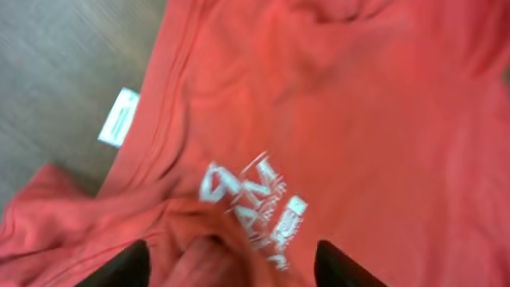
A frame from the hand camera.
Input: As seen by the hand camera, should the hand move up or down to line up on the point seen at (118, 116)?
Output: Up
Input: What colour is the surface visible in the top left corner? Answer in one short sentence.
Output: The surface is a dark greyish brown.
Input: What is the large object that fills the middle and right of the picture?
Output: It is a piece of fabric, possibly a garment, with some folds and wrinkles in it.
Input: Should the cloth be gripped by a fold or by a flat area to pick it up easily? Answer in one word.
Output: Fold
